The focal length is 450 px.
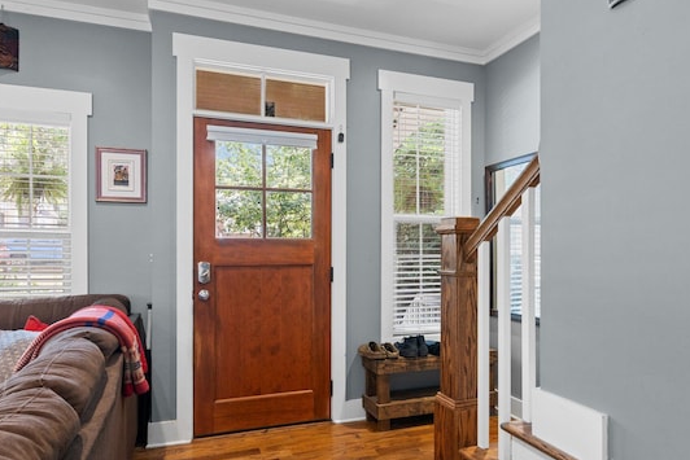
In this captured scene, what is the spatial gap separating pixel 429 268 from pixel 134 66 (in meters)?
2.52

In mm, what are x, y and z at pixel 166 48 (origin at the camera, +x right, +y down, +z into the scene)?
(-1100, -1119, 2821)

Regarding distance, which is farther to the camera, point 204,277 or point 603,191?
point 204,277

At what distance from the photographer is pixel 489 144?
3572 millimetres

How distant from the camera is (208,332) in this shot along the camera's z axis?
2.86m

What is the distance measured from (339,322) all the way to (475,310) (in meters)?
1.41

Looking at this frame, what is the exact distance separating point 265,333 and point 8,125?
2069 millimetres

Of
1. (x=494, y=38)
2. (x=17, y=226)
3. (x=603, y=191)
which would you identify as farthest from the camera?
(x=494, y=38)

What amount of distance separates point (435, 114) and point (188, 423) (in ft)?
9.12

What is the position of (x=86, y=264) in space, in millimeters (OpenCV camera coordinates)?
(-1666, 226, 2915)

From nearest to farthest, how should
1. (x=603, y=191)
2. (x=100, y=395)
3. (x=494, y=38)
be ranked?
(x=603, y=191), (x=100, y=395), (x=494, y=38)

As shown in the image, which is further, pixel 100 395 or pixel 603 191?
pixel 100 395

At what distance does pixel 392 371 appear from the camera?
296cm

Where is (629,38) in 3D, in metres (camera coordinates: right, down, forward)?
(0.74, -0.50, 1.20)

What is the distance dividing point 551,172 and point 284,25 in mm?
2261

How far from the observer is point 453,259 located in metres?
1.90

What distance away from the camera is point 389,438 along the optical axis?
2836mm

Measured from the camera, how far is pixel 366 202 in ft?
10.7

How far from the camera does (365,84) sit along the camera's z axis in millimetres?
3278

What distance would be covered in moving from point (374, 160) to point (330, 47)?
84 centimetres

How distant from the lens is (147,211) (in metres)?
3.05

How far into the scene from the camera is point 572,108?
1.38 meters

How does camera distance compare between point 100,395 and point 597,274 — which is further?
point 100,395
